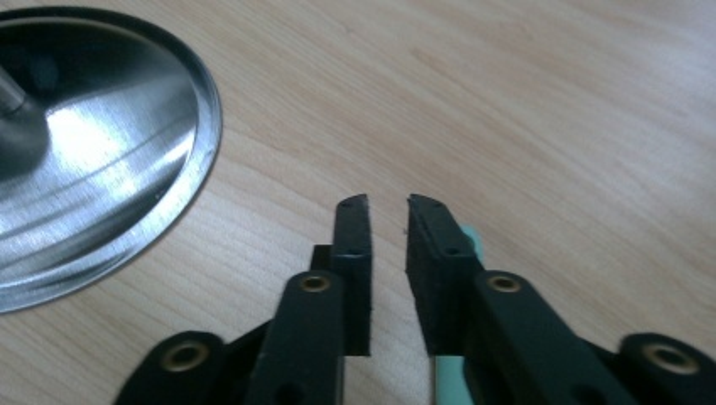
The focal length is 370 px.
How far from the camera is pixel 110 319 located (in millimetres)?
123

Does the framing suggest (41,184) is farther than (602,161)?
No

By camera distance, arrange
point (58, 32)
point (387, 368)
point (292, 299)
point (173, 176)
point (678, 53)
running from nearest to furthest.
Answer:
1. point (292, 299)
2. point (387, 368)
3. point (173, 176)
4. point (58, 32)
5. point (678, 53)

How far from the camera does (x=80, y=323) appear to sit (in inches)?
4.78

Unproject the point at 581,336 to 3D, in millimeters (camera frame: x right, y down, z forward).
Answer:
(86, 51, 139)

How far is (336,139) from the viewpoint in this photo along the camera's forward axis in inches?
6.53

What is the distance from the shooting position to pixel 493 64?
0.199 meters

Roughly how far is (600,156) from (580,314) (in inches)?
3.25

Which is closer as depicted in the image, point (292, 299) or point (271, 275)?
point (292, 299)

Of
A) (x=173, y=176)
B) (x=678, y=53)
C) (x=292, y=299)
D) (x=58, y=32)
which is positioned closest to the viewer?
(x=292, y=299)

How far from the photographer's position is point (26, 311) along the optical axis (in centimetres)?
12.1

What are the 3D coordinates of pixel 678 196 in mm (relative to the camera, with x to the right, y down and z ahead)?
(153, -3, 173)

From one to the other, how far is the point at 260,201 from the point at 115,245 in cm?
5.4

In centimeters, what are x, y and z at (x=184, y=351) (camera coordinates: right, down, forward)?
(-2.7, 2.3, 5.7)

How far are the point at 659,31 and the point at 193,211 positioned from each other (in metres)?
0.290

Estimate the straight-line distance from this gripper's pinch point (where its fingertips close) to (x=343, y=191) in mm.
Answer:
46

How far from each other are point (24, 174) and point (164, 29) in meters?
0.089

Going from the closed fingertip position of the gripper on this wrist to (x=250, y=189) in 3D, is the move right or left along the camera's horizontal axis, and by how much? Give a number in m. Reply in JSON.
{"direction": "left", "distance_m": 0.052}

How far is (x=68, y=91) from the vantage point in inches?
6.26

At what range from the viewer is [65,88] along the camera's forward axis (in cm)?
16.0

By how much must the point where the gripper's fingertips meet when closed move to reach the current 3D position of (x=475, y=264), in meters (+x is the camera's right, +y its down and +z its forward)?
(0.015, 0.006, -0.039)

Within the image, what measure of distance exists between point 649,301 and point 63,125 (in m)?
0.253

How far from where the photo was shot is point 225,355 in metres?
0.057

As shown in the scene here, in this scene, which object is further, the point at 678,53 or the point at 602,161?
the point at 678,53

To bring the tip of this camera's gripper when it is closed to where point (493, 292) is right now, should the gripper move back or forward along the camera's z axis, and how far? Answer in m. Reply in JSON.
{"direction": "back", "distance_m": 0.047}

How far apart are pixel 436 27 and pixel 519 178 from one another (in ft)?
0.329

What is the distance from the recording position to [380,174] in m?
0.160
